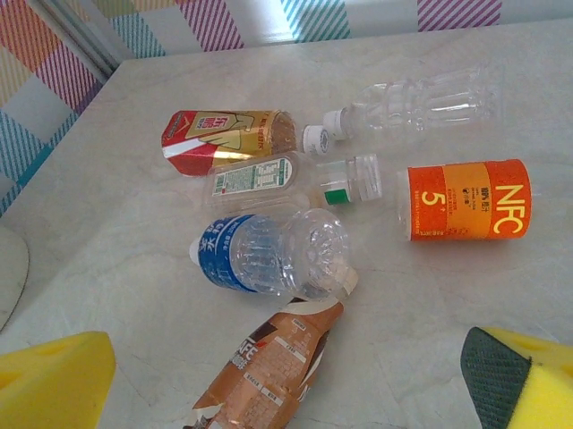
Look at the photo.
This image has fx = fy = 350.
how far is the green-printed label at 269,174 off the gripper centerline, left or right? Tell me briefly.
Looks like 1.4 cm left.

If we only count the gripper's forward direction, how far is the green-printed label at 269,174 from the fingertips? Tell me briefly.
About 22.8 cm.

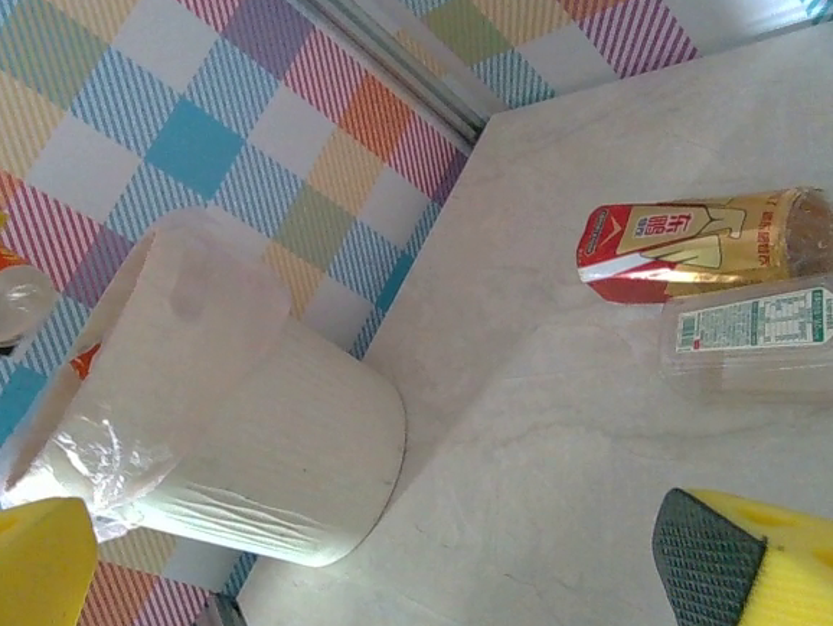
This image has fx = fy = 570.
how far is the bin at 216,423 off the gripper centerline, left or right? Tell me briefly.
Looks like 12.1 cm left.

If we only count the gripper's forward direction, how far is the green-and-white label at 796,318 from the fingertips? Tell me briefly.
About 18.3 cm.

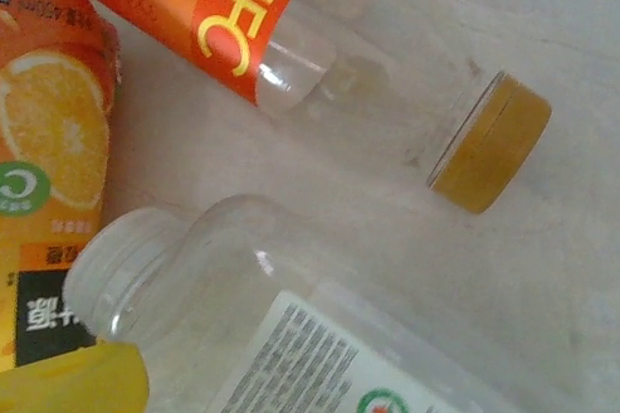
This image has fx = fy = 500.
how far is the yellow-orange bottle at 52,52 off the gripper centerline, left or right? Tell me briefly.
Looks like 10.0 cm left.

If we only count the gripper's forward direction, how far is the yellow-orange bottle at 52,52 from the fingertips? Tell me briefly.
About 7.8 cm.

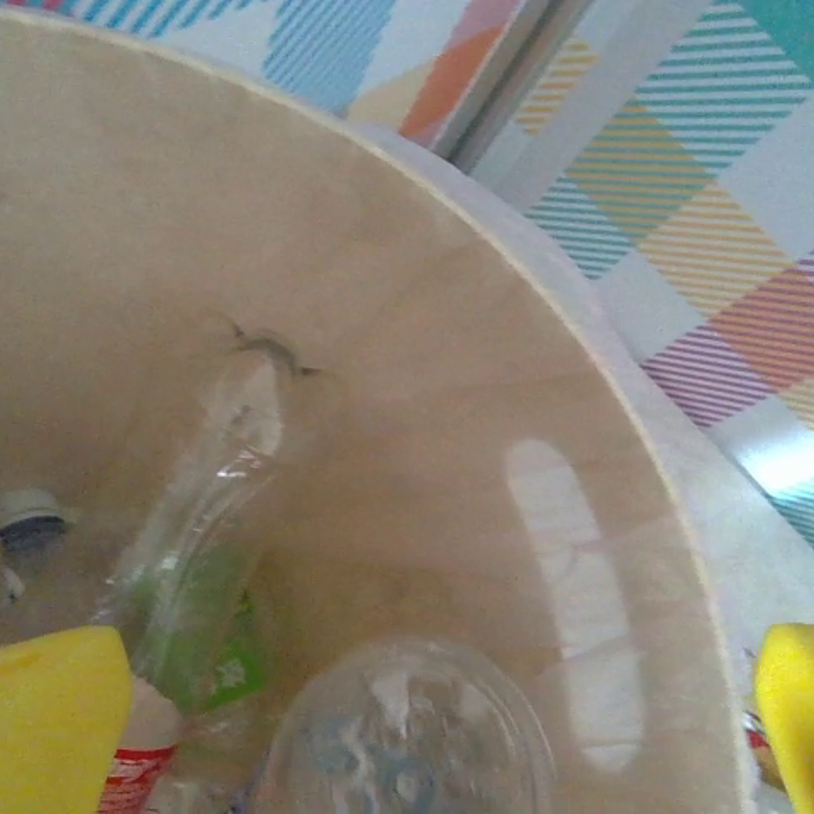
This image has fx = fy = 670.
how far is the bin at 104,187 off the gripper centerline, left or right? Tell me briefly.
Looks like 8.2 cm left.

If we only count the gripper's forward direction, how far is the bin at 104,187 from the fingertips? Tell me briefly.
About 10.3 cm.

